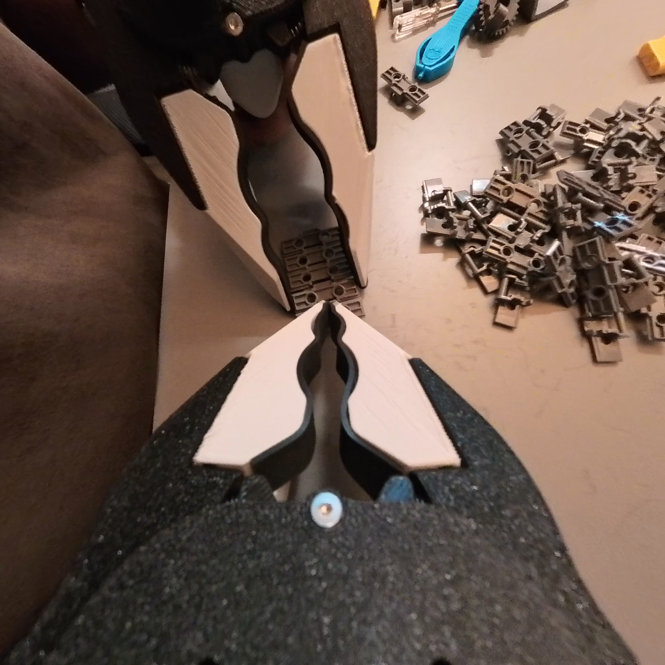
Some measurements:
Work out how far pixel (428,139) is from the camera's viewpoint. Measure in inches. 7.3 inches
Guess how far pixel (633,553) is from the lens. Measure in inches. 4.8 inches
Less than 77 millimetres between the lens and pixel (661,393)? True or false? False
